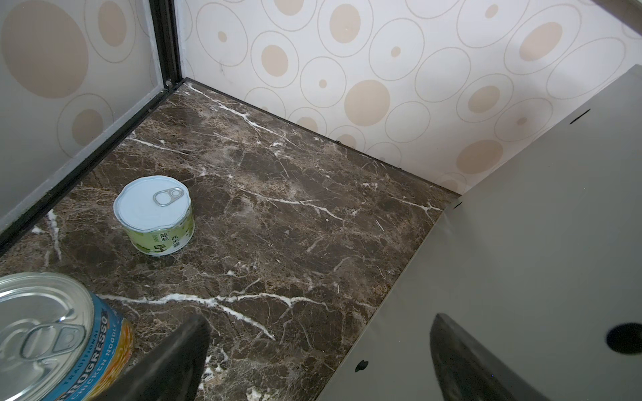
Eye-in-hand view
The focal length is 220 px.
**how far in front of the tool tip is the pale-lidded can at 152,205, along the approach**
About 175 mm along the axis.

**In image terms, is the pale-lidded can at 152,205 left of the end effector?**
Yes.

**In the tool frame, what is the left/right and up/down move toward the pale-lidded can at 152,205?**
Go 192 mm left and 36 mm down.

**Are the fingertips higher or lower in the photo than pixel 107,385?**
In the photo, the fingertips appear higher than pixel 107,385.

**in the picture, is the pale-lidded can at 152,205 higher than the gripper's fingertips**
Yes.

